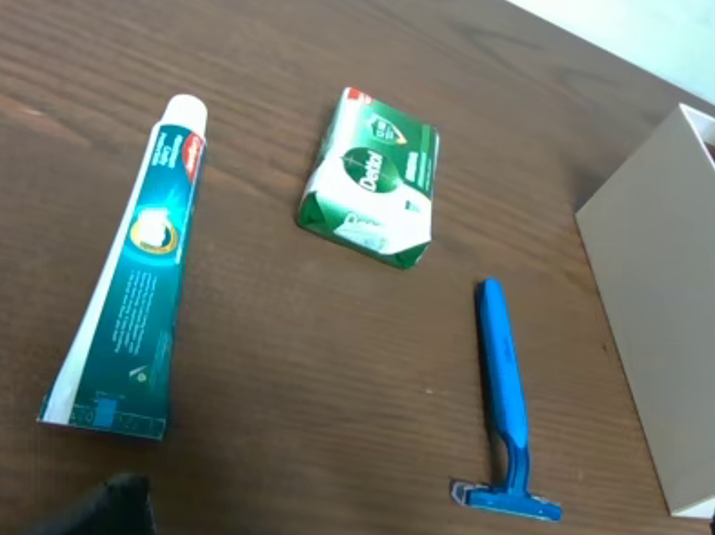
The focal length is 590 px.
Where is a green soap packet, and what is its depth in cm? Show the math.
Position in the image: (368, 197)
Edge pixels: (319, 155), (432, 200)
Apparent size = √((432 − 319)² + (200 − 155)²) = 122 px
True size ≈ 5.5 cm
Depth = focal length × true size / apparent size = 590 × 5.5 / 122 = 26.6 cm
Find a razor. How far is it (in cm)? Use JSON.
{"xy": [504, 499], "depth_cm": 21.7}
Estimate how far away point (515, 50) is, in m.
0.494
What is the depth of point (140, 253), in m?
0.202
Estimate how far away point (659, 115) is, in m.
0.561
